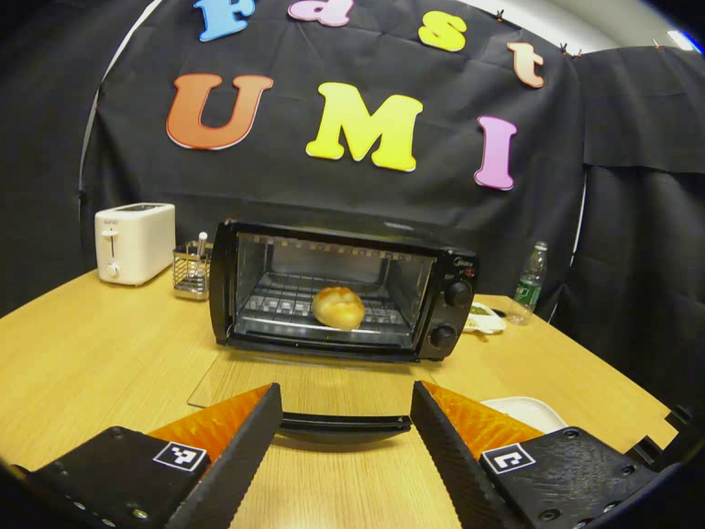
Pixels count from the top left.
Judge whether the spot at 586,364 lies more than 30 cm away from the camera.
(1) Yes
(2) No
1
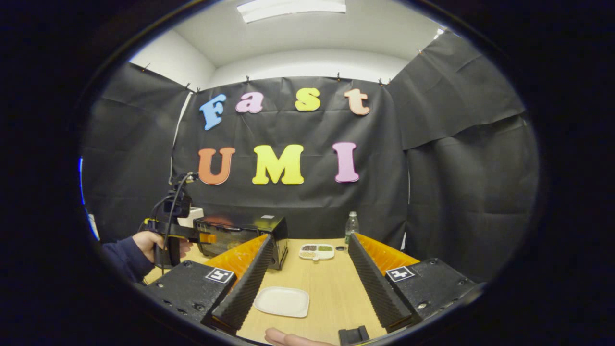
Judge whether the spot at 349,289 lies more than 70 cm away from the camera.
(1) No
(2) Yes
1
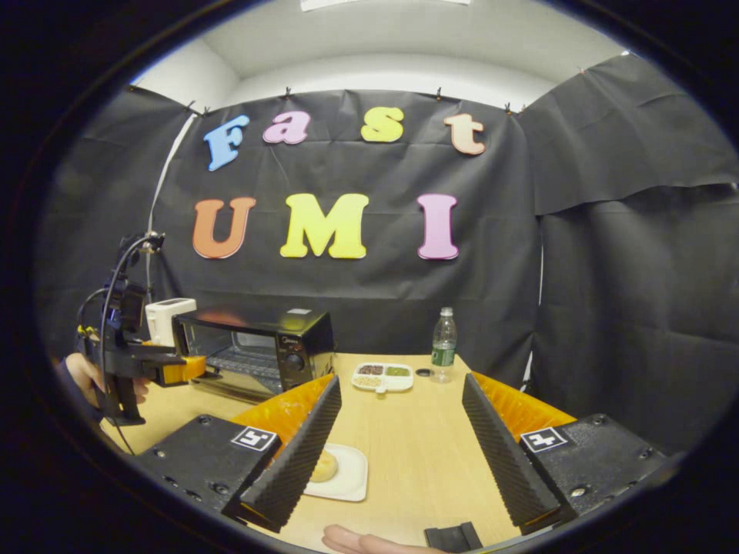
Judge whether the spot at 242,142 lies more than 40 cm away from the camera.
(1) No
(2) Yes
2
